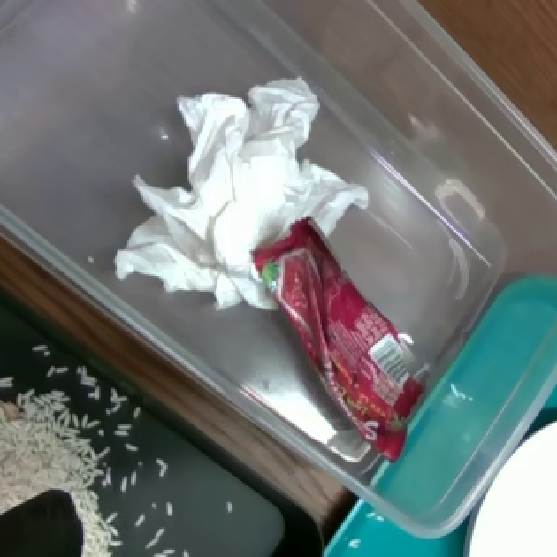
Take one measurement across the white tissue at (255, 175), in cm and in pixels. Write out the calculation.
True size ≈ 12.3 cm
Edges: (217, 302), (284, 80)
Size in pixels = sqrt((284 - 217)^2 + (302 - 80)^2) = 232 px
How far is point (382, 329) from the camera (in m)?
0.327
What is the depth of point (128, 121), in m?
0.306
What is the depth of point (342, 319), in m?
0.304
